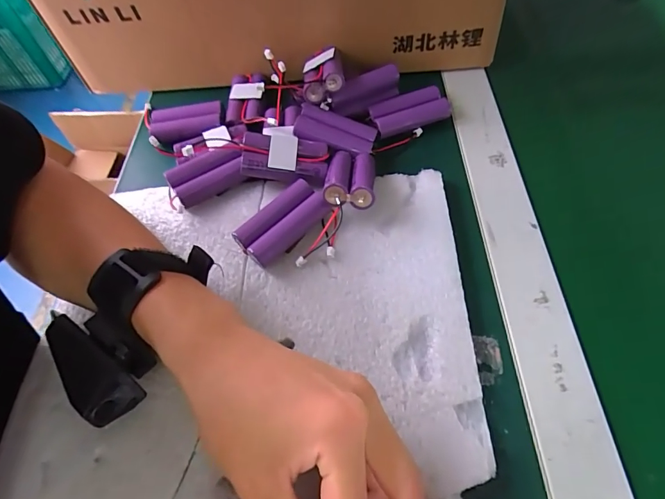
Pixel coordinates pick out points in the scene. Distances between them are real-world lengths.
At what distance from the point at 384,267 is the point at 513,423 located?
0.388 feet

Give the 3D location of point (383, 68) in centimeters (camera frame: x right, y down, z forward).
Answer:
(4.5, -16.0, 36.0)

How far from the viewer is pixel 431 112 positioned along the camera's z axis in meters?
0.357

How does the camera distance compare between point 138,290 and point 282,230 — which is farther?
point 282,230

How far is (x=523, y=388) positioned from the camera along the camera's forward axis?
245mm

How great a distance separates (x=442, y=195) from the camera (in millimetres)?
306

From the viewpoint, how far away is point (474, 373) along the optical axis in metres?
0.242

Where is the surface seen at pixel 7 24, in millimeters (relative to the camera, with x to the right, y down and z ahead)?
(-1164, -806, 1435)

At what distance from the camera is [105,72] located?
40.2 centimetres

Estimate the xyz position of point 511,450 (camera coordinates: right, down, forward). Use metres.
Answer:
(0.097, 0.109, 0.229)

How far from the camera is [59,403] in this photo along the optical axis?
25.3cm

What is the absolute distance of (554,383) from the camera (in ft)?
0.803

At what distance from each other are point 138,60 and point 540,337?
16.38 inches

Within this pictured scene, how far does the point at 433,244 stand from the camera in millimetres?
285

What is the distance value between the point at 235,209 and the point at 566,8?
58.0 cm

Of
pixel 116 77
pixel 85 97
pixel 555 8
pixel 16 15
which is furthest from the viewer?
pixel 85 97

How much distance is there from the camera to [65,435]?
23.9cm

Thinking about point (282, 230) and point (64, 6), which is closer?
point (282, 230)

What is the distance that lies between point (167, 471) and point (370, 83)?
32.6 cm

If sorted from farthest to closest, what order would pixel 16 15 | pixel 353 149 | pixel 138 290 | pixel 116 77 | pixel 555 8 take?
pixel 16 15 > pixel 555 8 > pixel 116 77 > pixel 353 149 > pixel 138 290

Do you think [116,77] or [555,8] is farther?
[555,8]

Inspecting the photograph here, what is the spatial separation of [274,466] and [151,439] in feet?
0.331

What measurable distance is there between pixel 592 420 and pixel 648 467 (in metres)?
0.638
